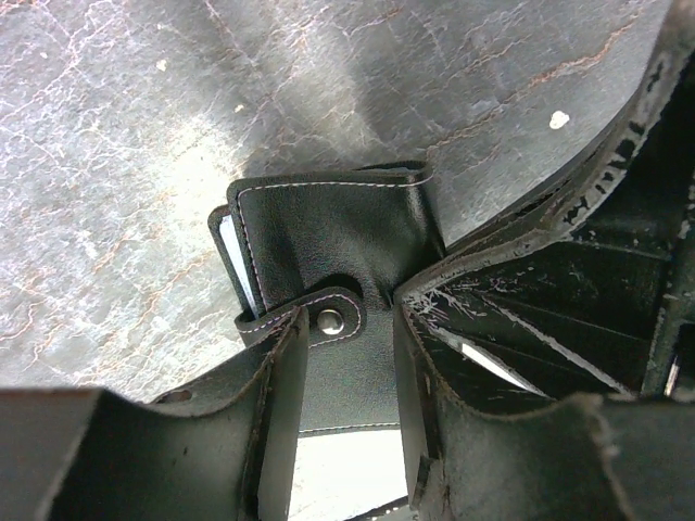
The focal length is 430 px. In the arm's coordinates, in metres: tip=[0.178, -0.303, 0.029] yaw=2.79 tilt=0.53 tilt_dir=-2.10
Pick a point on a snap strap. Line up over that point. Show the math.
Snap strap: at (326, 320)
Spot straight below the gripper: (348, 317)
Offset right in the image ≈ -0.008 m
Offset up in the image ≈ -0.001 m
Image right, in the arm's axes = (cos(yaw), sin(yaw)) = (cos(2.79), sin(2.79)) = (-0.939, 0.344)
Image up, in the arm's axes = (-sin(yaw), cos(yaw)) = (-0.344, -0.939)
Move = offset right · image right + offset up · image up = -0.008 · (-0.939, 0.344) + (-0.001) · (-0.344, -0.939) = (0.008, -0.002) m
Goal = tip + move = (0.178, -0.303) + (0.008, -0.002) = (0.186, -0.305) m
Length of the move = √(0.008² + (-0.002)²) = 0.008 m
Lined up already (within 0.02 m)? 0.008 < 0.02, so yes
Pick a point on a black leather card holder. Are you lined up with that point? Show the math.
Black leather card holder: at (326, 233)
Spot straight below the gripper: (348, 317)
Offset right in the image ≈ -0.007 m
Offset up in the image ≈ 0.031 m
Image right, in the arm's axes = (cos(yaw), sin(yaw)) = (cos(2.79), sin(2.79)) = (-0.939, 0.344)
Image up, in the arm's axes = (-sin(yaw), cos(yaw)) = (-0.344, -0.939)
Move = offset right · image right + offset up · image up = -0.007 · (-0.939, 0.344) + 0.031 · (-0.344, -0.939) = (-0.004, -0.032) m
Goal = tip + move = (0.178, -0.303) + (-0.004, -0.032) = (0.174, -0.335) m
Length of the move = √((-0.004)² + (-0.032)²) = 0.032 m
Lined up (within 0.02 m)? 0.032 ≥ 0.02, so no
